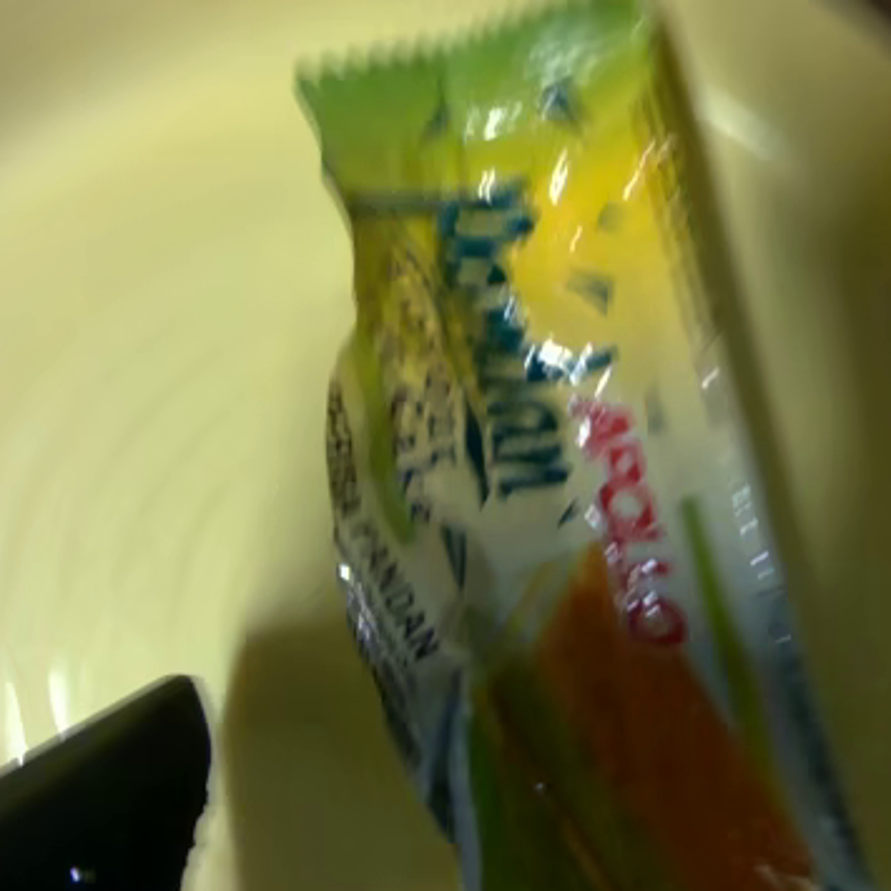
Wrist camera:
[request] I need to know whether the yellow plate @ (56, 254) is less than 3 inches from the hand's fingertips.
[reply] nope
